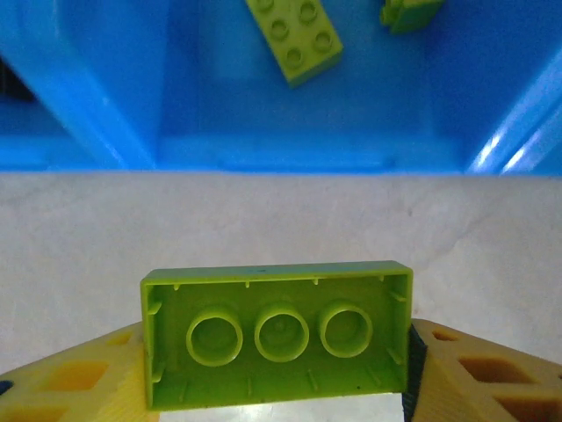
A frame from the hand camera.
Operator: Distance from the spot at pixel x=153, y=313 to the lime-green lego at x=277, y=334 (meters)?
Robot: 0.030
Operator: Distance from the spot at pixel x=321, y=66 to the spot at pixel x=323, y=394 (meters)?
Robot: 0.157
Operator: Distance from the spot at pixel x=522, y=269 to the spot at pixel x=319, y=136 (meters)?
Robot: 0.145
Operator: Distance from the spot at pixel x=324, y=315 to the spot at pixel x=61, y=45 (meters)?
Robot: 0.102
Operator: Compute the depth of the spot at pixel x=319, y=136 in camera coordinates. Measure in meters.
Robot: 0.147
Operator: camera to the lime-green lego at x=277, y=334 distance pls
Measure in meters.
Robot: 0.085
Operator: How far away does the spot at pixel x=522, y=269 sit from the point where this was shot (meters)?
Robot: 0.194
